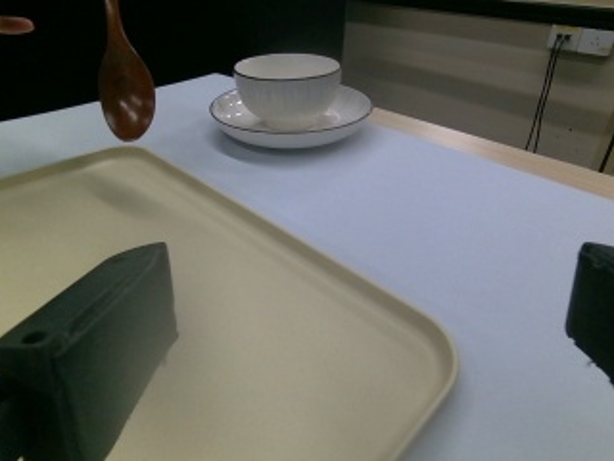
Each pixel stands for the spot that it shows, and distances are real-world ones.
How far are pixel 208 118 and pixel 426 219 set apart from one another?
1.031 feet

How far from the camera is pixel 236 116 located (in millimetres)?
474

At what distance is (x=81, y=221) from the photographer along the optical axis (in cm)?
32.7

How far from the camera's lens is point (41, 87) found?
0.742m

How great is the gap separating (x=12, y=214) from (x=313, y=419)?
0.293 m

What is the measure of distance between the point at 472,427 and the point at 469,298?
0.278 feet

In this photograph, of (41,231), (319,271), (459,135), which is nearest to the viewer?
(319,271)

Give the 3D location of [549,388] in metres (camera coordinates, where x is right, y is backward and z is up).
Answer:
(0.121, -0.199, -0.079)

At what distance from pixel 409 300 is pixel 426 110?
1494mm

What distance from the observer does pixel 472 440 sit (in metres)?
0.180

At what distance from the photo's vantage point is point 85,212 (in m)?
0.339

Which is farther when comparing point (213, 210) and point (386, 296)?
point (213, 210)

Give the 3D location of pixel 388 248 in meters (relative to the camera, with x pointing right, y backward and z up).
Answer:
(0.059, -0.296, -0.013)

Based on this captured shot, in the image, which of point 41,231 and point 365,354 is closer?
point 365,354

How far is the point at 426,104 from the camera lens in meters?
1.585

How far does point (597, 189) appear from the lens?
0.401 metres

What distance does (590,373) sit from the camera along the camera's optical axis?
0.204 m

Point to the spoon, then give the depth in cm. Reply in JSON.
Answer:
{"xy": [127, 91], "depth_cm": 30.2}
